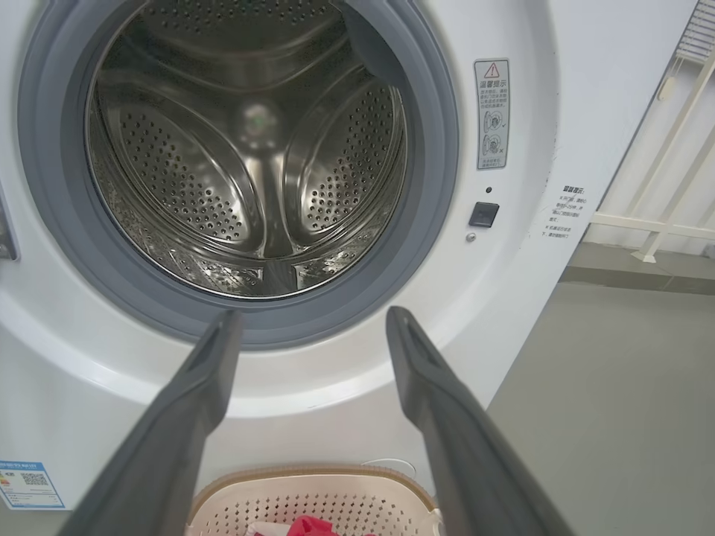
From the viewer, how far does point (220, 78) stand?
0.56 metres

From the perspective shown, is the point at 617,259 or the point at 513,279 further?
the point at 617,259

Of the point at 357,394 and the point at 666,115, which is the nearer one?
the point at 357,394

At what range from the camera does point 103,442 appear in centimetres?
36.3

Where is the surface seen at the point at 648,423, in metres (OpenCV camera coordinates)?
(0.675, 0.362, 0.877)

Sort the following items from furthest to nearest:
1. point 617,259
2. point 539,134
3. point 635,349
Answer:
point 617,259 > point 635,349 > point 539,134

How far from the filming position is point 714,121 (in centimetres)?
145.0

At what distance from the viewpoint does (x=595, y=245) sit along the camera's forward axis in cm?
170.6

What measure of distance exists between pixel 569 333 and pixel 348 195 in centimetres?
90.8

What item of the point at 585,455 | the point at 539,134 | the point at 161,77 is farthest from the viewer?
the point at 585,455

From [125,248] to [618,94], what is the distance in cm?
45.7

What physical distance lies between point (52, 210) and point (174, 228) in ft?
1.32

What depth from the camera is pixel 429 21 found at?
26.5 centimetres

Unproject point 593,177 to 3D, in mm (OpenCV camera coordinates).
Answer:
(201, -77, 334)

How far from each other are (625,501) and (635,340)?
0.70 meters

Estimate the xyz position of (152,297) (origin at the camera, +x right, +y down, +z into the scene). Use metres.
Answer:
(-0.195, 0.028, 0.325)

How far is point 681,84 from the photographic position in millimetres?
1386

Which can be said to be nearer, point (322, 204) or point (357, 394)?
point (357, 394)

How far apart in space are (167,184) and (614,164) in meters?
0.63

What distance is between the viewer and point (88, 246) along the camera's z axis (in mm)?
280

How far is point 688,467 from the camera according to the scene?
2.549 ft

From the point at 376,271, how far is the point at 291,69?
38.7 cm

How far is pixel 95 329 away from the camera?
316 mm
